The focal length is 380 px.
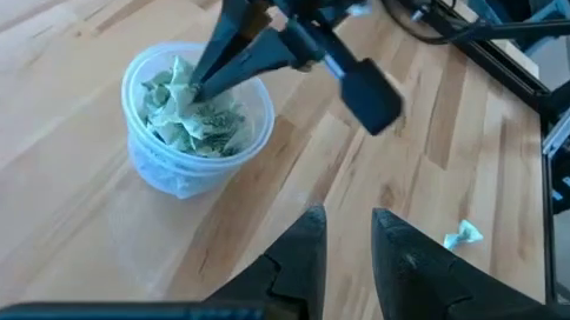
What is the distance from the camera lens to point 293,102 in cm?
43.5

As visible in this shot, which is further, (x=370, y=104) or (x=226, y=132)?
(x=226, y=132)

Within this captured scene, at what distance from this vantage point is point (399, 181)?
0.444m

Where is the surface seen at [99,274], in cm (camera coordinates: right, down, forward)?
(-12.9, 8.0, 27.6)

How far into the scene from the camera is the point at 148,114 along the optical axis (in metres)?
0.271

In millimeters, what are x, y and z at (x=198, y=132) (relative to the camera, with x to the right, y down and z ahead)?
(-58, -19, 265)

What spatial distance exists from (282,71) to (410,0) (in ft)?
1.165

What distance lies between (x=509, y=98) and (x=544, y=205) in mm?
228

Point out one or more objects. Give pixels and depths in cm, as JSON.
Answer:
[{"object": "translucent whitish cup", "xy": [170, 167], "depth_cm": 26.8}]

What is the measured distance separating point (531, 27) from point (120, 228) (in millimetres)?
720

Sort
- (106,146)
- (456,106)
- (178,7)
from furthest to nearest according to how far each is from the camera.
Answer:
(456,106) > (178,7) > (106,146)

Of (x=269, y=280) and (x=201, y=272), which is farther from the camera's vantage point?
(x=201, y=272)

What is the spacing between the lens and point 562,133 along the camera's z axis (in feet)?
2.206

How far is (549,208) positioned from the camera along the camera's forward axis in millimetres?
557

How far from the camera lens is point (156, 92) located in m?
0.278

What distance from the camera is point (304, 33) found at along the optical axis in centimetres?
22.3

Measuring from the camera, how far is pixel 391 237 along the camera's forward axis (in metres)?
0.087

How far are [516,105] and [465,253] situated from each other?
0.398 m
